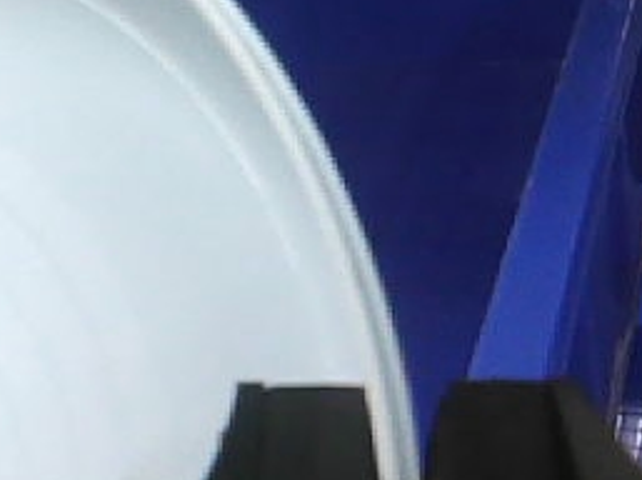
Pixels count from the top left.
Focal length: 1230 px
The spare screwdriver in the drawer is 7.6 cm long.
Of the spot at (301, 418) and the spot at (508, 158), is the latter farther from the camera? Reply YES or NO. YES
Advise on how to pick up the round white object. Grip it gently by the rim
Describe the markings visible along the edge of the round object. Curved, concentric ridges
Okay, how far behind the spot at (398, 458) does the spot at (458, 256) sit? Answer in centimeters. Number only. 46.9
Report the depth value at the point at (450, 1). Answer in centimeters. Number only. 67.9
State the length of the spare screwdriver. 7.6 cm
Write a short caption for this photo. A round white object sits against a deep blue background above two dark gripper fingers.
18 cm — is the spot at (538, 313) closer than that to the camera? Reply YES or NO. NO
